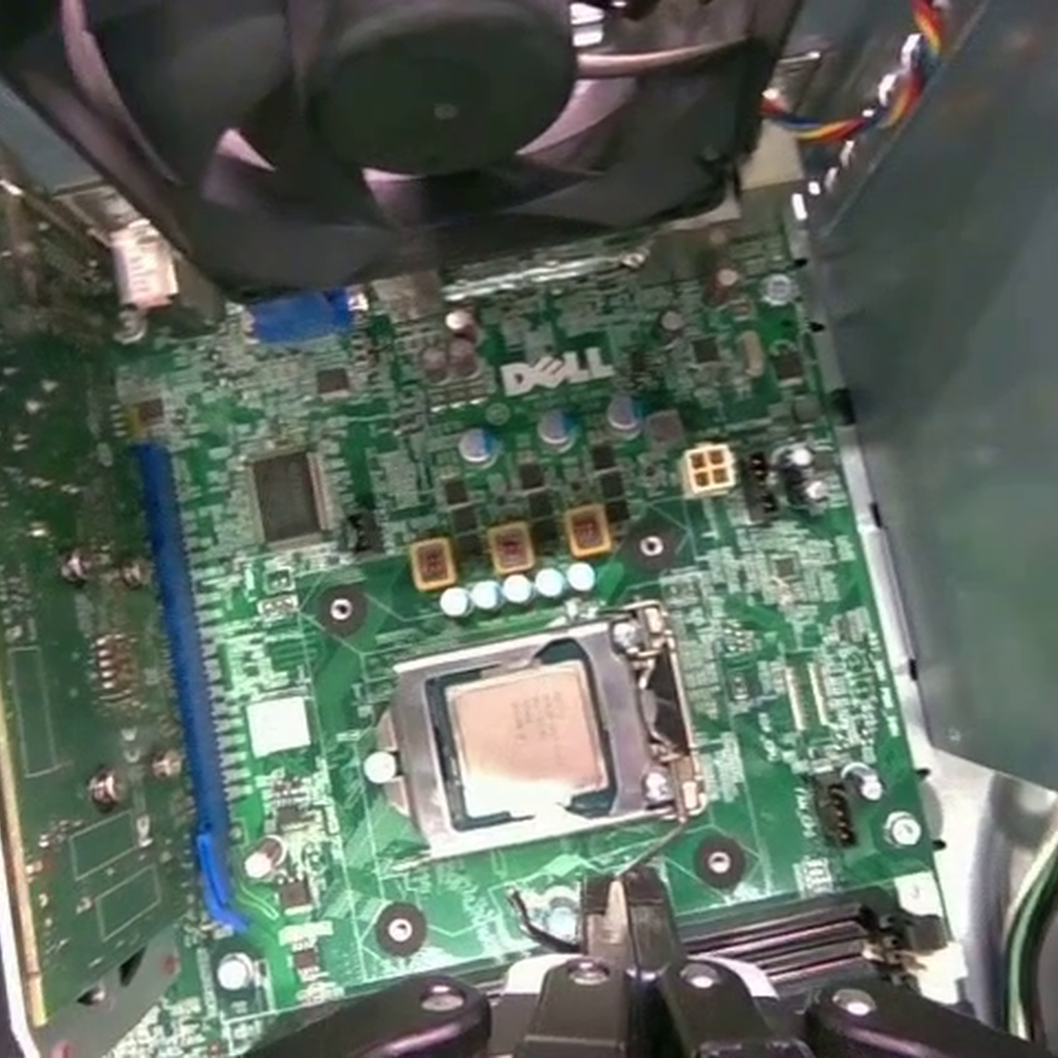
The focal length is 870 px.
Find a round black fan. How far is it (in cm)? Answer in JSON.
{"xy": [428, 89], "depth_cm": 11.3}
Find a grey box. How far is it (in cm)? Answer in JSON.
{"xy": [1043, 400], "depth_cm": 14.2}
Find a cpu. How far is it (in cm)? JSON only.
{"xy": [525, 741], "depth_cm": 19.9}
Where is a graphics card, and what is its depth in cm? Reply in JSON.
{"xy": [54, 662], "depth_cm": 15.0}
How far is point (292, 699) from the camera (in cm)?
20.6
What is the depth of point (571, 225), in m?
0.164
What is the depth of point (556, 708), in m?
0.200
